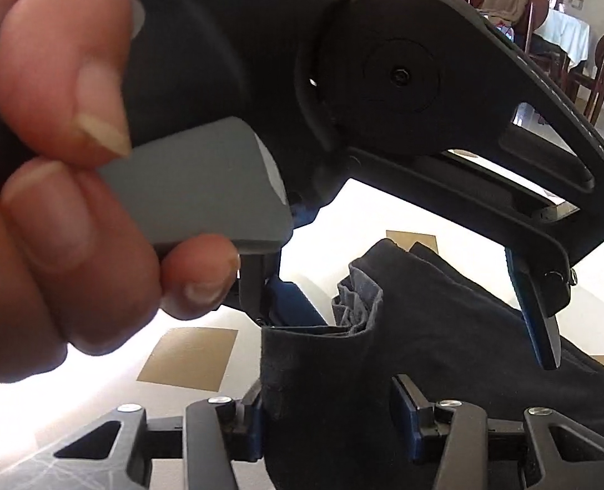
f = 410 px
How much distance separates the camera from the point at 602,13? ~311.2 cm
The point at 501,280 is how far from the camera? ~27.4 cm
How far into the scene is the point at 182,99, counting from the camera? ~8.7 cm
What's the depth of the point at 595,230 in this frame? ~9.2 cm
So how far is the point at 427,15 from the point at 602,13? ~512.1 cm
